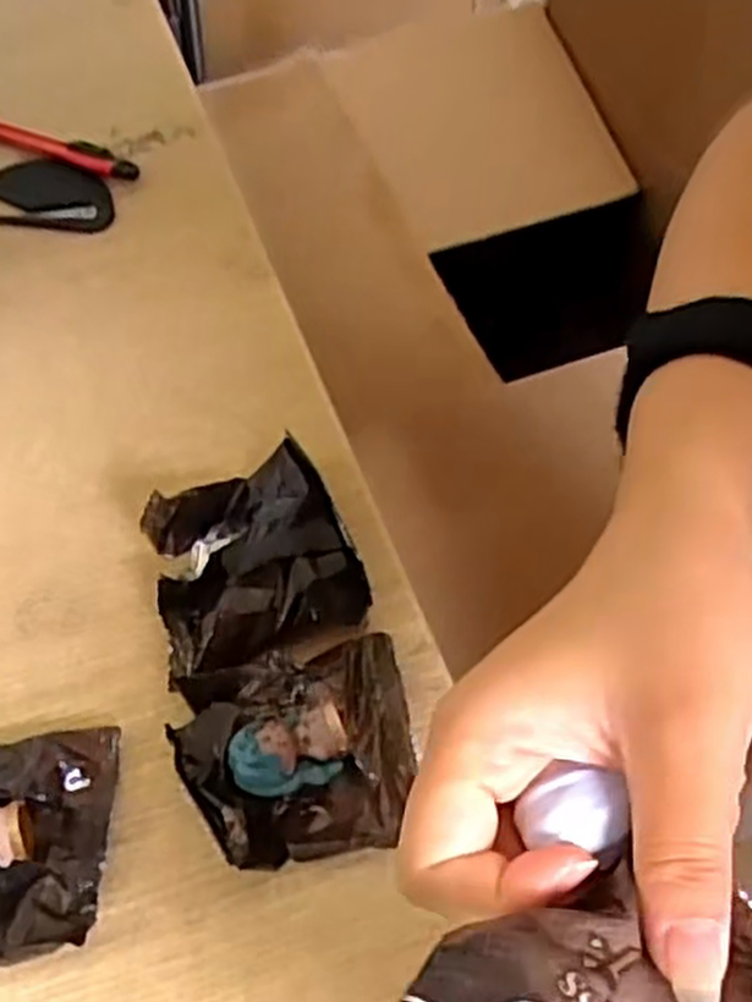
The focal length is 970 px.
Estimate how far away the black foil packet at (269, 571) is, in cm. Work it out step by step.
Endpoints: (158, 613), (347, 531)
Real size: about 7.8 cm
Size in the image = sqrt((347 - 158)^2 + (613 - 531)^2) = 206 px
Depth = focal length * real size / size in the image = 970 * 7.8 / 206 = 36.7 cm
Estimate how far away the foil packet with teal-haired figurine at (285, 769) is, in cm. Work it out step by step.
Endpoints: (178, 775), (409, 711)
Real size: about 8.3 cm
Size in the image = sqrt((409 - 178)^2 + (775 - 711)^2) = 240 px
Depth = focal length * real size / size in the image = 970 * 8.3 / 240 = 33.5 cm
